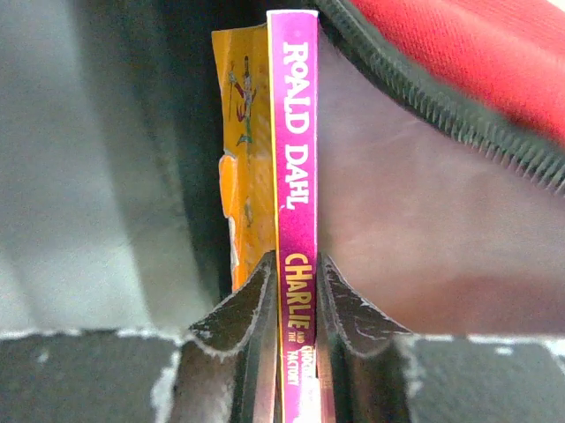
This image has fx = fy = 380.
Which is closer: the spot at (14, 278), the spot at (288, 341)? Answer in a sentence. Between the spot at (14, 278) and the spot at (288, 341), the one that comes first in depth is the spot at (288, 341).
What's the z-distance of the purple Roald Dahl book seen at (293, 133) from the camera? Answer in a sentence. The camera sees the purple Roald Dahl book seen at (293, 133) at a depth of 4.1 in.
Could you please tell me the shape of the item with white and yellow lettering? It is a long, thin rectangle as seen from its edge.
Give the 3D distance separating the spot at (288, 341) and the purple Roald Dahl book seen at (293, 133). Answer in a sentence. The purple Roald Dahl book seen at (293, 133) lies at a distance from the spot at (288, 341) of about 2.8 in.
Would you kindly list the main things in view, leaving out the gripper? A book and red fabric with dark ribbed trim
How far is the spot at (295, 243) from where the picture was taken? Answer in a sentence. The depth of the spot at (295, 243) is 4.5 in.
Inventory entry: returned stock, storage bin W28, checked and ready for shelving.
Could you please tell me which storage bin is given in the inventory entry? The storage bin given is W28.
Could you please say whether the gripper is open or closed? Closed on an item
